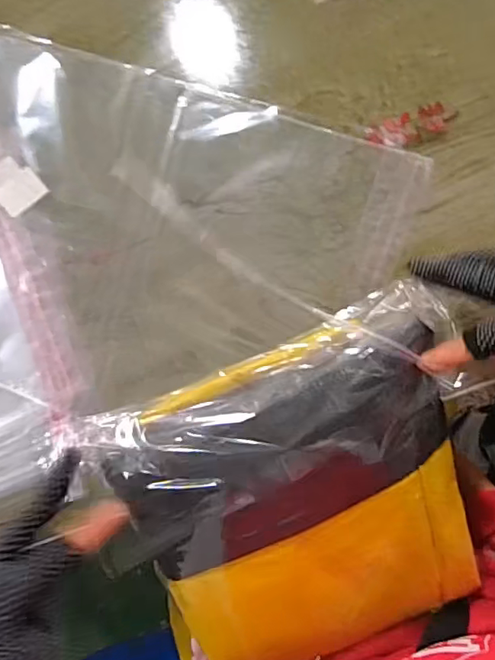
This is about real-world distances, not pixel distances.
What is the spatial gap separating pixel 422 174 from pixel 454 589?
341mm

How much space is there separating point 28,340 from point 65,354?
34mm

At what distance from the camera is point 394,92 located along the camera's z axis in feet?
1.456

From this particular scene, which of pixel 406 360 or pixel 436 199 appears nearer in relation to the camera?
pixel 406 360

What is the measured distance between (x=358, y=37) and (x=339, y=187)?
12.6 centimetres

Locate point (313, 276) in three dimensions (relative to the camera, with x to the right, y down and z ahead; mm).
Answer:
(56, -42, 438)

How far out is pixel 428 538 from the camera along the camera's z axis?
15.14 inches

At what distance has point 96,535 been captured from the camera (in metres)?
0.328

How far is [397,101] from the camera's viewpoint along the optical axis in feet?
1.455

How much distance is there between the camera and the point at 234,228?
0.453m

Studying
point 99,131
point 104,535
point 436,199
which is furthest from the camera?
point 99,131

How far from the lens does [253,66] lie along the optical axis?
47.6 cm

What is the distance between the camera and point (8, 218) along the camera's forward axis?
502 millimetres

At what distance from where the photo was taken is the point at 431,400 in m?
0.358

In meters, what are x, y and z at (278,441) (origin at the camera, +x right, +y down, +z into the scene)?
(0.022, 0.073, 0.340)

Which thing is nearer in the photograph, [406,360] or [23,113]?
[406,360]

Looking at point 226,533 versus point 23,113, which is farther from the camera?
point 23,113

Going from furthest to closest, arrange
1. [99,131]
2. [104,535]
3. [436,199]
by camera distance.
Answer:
[99,131] → [436,199] → [104,535]

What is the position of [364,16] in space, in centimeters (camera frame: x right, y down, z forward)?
(10.0, -25.6, 45.5)

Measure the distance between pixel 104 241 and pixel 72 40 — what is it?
189 millimetres

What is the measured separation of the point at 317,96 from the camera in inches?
18.05

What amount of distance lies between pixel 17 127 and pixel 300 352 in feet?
1.105

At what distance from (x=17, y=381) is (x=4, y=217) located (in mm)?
146
